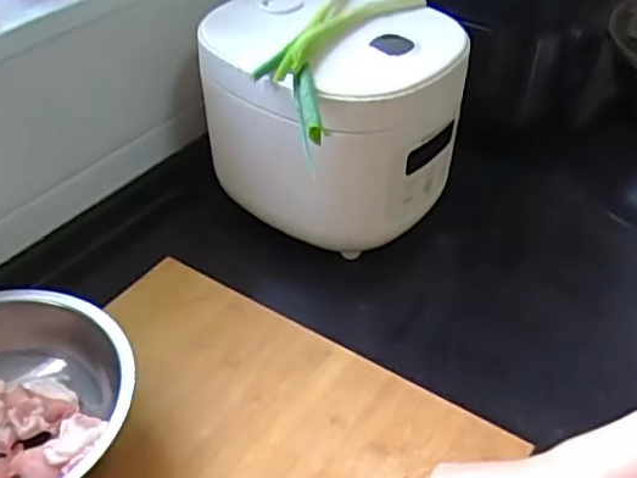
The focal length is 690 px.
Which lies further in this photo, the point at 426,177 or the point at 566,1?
the point at 566,1

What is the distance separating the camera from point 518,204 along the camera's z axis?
84.9 cm

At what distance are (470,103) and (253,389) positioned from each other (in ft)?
1.303

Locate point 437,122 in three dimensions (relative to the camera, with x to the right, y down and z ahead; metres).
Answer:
(0.107, -0.103, 0.622)

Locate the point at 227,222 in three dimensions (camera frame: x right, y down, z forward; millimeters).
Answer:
(-106, -18, 809)

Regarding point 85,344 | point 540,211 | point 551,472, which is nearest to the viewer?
point 551,472

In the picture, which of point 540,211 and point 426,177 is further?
point 540,211

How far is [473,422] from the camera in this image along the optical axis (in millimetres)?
534

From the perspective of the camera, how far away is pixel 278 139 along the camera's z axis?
0.620 metres

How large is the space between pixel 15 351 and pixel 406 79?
38.5cm

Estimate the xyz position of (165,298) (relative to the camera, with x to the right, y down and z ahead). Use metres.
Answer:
(-0.142, 0.056, 0.643)

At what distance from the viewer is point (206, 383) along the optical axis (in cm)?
57.2

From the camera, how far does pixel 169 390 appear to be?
568 millimetres

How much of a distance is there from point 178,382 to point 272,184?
20.5cm

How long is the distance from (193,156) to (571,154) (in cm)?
44.7

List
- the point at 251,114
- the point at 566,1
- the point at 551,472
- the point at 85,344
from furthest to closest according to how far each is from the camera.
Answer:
the point at 566,1
the point at 251,114
the point at 85,344
the point at 551,472

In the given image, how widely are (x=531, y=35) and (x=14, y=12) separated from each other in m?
0.488

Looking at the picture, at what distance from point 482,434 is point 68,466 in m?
0.305

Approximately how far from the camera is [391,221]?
26.04 inches

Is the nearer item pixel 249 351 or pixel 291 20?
pixel 249 351

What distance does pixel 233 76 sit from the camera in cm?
61.2

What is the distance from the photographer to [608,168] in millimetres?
844

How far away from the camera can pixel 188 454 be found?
521mm
